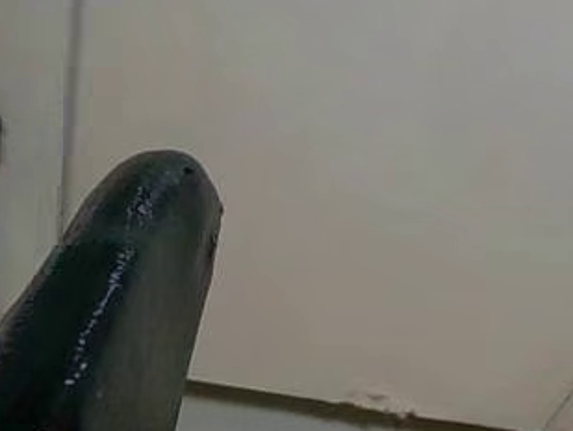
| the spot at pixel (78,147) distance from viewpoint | 25 in |
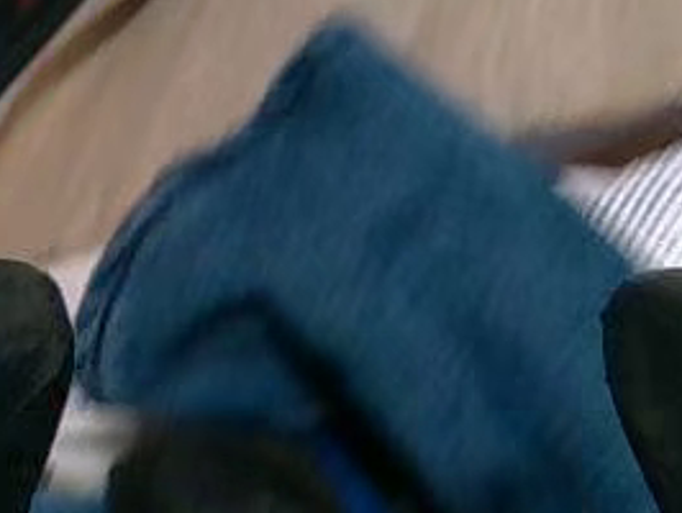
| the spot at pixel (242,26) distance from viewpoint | 17 in |
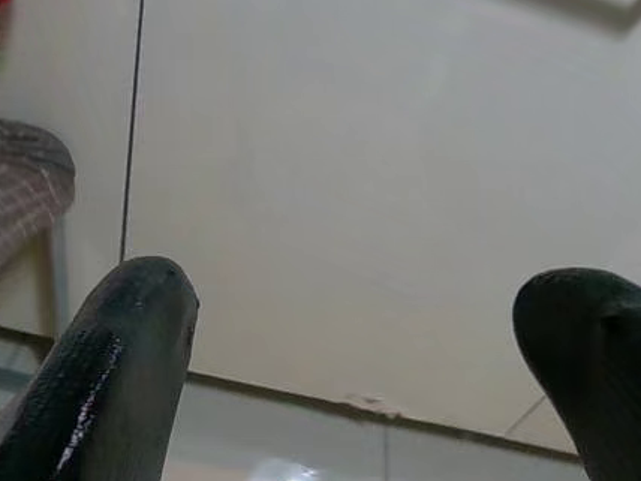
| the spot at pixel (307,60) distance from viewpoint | 19 in |
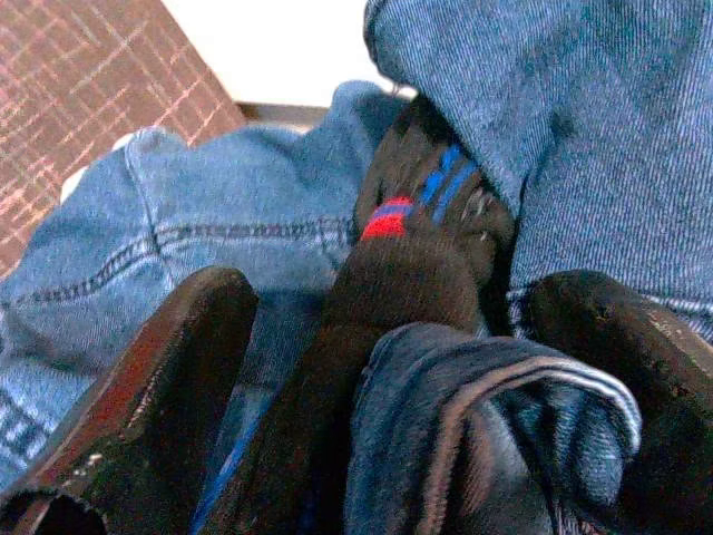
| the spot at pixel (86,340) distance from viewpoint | 5 in |
